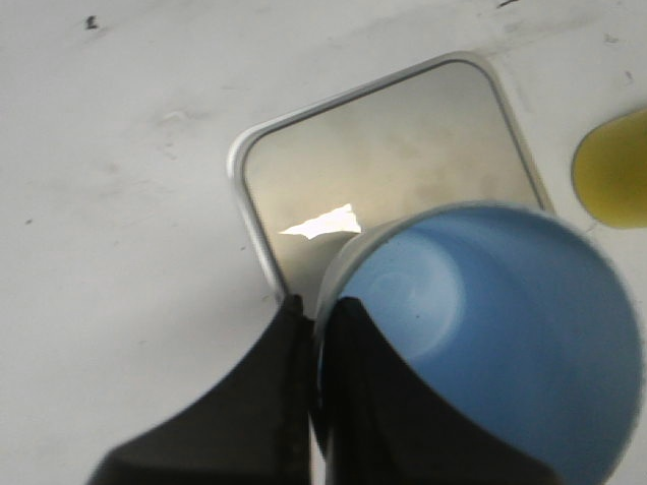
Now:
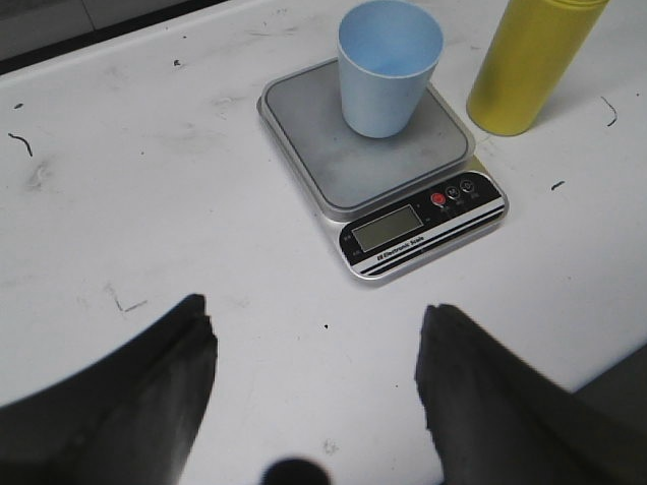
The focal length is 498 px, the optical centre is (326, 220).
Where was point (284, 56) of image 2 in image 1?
[283, 27]
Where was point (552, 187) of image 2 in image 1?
out of view
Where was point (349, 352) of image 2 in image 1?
out of view
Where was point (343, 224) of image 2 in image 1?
hidden
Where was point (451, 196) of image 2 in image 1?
hidden
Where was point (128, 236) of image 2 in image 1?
[13, 379]
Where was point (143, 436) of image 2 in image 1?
on the gripper
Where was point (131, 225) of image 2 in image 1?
[17, 359]
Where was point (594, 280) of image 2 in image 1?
out of view
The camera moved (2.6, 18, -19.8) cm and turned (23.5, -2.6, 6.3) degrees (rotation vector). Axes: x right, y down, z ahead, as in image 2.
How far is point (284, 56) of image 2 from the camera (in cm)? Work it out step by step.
Same point in image 1: (283, 27)
Lens distortion: small
With the camera's turn undone = (283, 27) rotated by (-23.5, 2.6, -6.3) degrees = (299, 244)
Disparity in y = 244 - 56 = 188 px
Pixels from centre = 244 - 220 = 24 px
Depth = (focal length * move down - pixels from centre * move ahead) / disparity = (498 * 18 - 24 * (-19.8)) / 188 = (8964 - (-475.2)) / 188 = 9439.2 / 188 = 50.2 cm
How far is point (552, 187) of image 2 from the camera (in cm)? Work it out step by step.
Same point in image 1: out of view, so can't triangulate
Estimated depth ~ 44.1 cm
